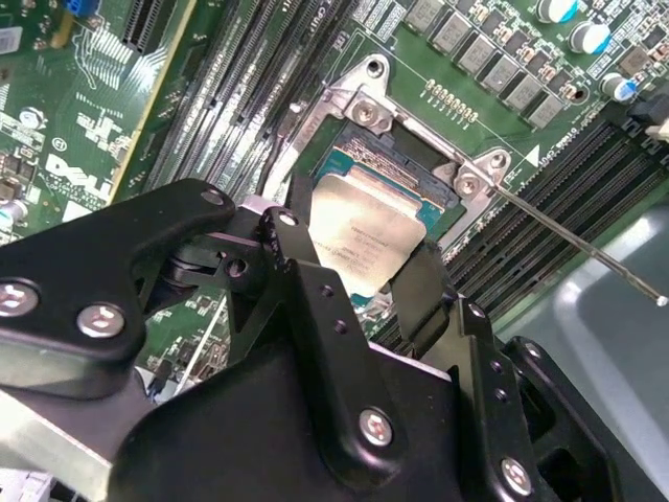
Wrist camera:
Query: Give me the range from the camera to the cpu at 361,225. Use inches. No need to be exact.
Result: Maybe 6in.
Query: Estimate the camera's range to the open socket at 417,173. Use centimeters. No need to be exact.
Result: It's 15cm away.
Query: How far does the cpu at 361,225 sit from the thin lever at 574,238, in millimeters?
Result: I'd say 65mm.
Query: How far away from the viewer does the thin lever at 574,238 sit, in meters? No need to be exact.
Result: 0.11m from the camera.
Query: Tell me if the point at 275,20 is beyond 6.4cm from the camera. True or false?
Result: True
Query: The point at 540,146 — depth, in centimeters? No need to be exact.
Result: That's 15cm.
